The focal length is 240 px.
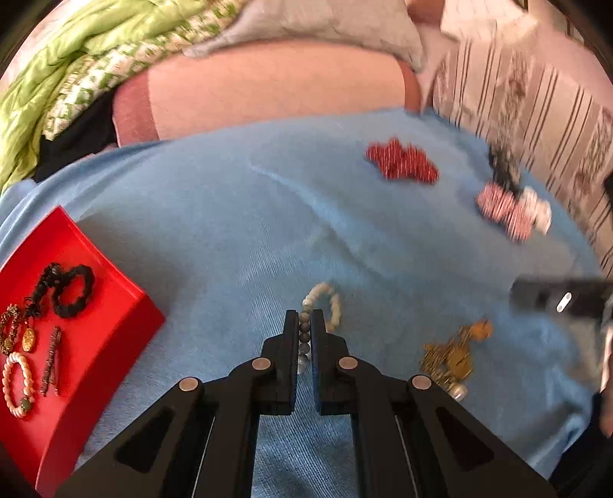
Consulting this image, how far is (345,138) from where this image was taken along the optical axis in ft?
1.15

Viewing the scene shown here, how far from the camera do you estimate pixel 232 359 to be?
0.418ft

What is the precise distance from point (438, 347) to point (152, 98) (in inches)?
21.94

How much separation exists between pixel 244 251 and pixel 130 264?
0.354ft

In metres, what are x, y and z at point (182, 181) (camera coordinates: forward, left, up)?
(0.249, 0.148, 0.092)

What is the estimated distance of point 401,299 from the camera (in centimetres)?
16.2

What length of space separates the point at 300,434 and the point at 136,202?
27.9 centimetres

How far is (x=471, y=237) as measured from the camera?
0.22 meters

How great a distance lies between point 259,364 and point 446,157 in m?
0.44

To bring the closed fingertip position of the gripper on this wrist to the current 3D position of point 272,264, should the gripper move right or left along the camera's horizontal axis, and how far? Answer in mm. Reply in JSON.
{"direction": "left", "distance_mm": 24}

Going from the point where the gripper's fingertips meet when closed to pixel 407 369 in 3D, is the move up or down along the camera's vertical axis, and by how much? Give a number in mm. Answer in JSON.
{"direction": "down", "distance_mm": 37}

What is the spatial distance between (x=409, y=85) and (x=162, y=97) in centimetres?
63.3

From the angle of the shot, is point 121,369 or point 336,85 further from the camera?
point 336,85

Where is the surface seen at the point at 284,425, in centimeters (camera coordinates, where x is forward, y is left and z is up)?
(10.3, 1.1, -9.2)

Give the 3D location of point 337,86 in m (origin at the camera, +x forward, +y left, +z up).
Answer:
(0.438, -0.077, 0.393)

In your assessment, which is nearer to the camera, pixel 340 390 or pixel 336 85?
pixel 340 390

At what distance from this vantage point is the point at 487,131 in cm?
42.3

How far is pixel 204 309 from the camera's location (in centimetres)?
14.8

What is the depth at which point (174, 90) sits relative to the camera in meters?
0.32

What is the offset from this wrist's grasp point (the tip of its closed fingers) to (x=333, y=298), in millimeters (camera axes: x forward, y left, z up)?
(30, -20, 5)

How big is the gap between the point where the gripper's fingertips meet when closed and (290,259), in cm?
6.0

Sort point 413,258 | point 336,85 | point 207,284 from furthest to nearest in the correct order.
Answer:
point 336,85 > point 413,258 > point 207,284

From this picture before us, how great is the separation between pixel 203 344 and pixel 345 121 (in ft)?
1.53

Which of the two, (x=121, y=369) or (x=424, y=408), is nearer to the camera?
(x=424, y=408)

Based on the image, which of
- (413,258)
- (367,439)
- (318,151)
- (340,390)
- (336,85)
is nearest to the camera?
(367,439)

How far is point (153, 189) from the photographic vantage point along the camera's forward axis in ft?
0.78

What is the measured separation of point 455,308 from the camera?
15.6 cm
